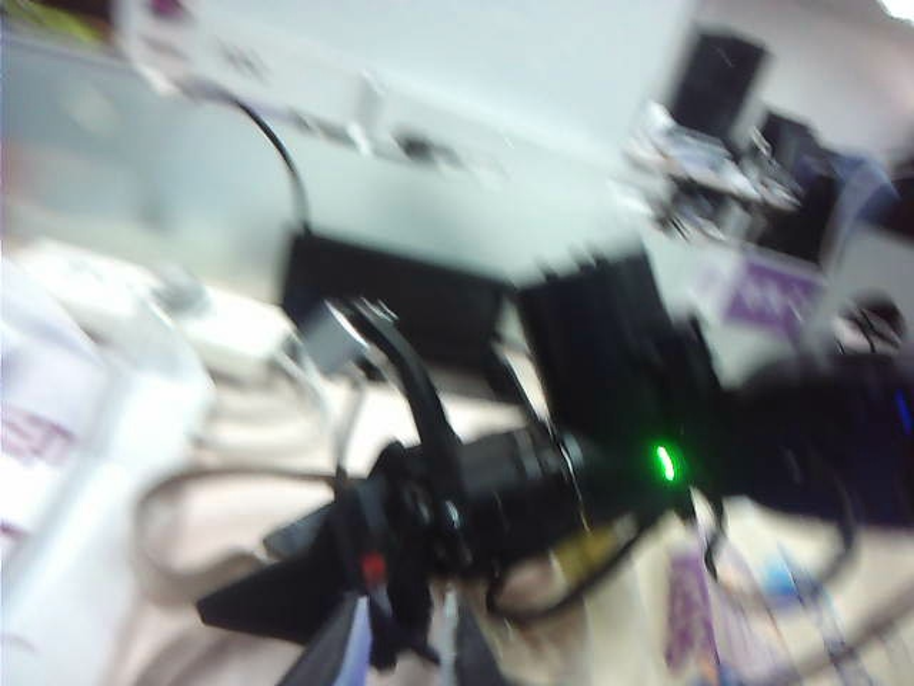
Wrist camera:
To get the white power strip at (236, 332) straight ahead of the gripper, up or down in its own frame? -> Down.
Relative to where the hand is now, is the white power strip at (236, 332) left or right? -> Left.
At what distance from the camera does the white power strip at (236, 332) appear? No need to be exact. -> 485 millimeters.
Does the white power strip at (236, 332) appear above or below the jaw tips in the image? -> Above.
